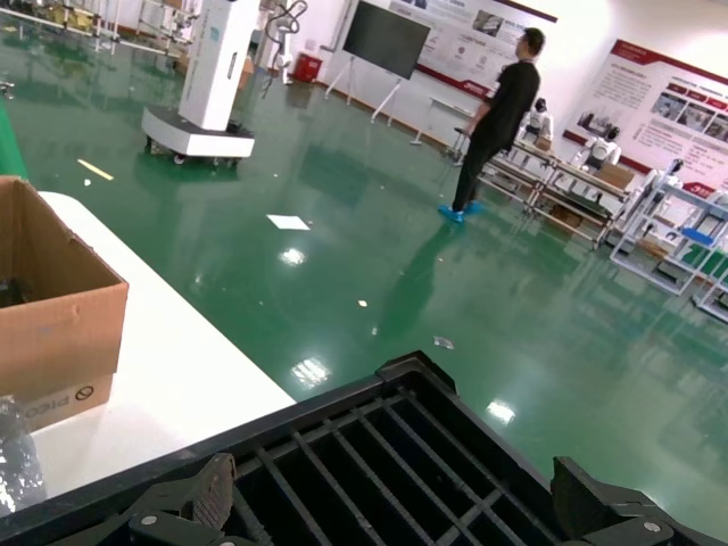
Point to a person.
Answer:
(495, 120)

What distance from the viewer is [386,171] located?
5.468 metres

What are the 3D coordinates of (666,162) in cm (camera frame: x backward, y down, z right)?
(-575.3, -148.6, 390.9)

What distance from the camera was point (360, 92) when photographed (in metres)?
7.658

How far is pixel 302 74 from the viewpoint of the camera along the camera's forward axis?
7476 mm

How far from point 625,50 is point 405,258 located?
4.941 metres

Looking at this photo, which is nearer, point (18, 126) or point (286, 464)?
point (286, 464)

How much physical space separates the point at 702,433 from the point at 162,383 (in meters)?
3.254

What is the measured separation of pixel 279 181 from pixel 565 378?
2.522 m

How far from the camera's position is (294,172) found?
3.957 m

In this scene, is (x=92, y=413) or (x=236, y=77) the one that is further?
(x=236, y=77)

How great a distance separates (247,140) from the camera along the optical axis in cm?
326.5

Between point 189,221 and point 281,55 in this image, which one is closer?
point 189,221

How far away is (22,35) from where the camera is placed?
4.320 metres

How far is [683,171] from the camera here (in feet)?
18.649

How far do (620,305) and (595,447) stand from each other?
2.805m

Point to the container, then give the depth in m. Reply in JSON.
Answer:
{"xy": [375, 456], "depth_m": 0.440}

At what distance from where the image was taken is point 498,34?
654.0 centimetres

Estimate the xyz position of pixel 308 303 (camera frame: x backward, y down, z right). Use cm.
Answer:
(-221.1, 13.5, -28.4)

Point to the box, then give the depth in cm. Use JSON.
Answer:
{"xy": [57, 308], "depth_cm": 38.8}
